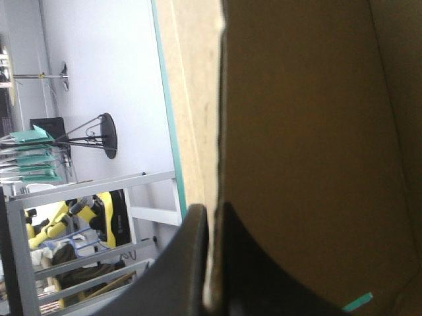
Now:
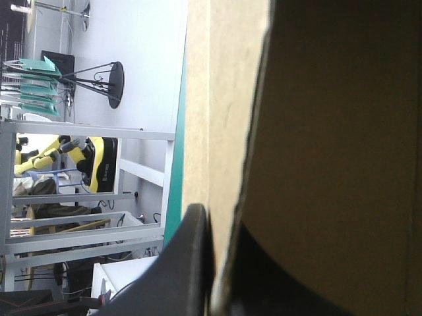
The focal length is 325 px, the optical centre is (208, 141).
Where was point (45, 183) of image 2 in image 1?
[64, 249]
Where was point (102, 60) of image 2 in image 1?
[90, 115]
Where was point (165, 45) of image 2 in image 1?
[146, 87]
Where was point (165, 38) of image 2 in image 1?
[145, 80]
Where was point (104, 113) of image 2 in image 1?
[104, 166]
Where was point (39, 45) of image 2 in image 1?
[26, 115]
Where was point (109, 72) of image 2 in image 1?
[99, 125]
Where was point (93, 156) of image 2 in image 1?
[104, 210]
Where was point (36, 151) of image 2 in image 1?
[47, 220]
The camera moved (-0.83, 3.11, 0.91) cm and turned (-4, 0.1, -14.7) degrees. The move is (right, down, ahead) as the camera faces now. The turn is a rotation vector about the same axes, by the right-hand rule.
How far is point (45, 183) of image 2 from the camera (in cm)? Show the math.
Match in image 1: (64, 249)
Lens distortion: small
Without the rotation = (64, 249) rotated by (4, -0.1, 14.7) degrees = (46, 186)
Shift in y = 186 - 183 = 3 px, too small to triangulate
Depth ≈ 377.6 cm
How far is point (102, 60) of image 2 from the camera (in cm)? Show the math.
Match in image 1: (90, 115)
Lens distortion: small
Without the rotation = (90, 115) rotated by (4, -0.1, 14.7) degrees = (102, 63)
Shift in y = 63 - 60 = 3 px, too small to triangulate
Depth ≈ 415.9 cm
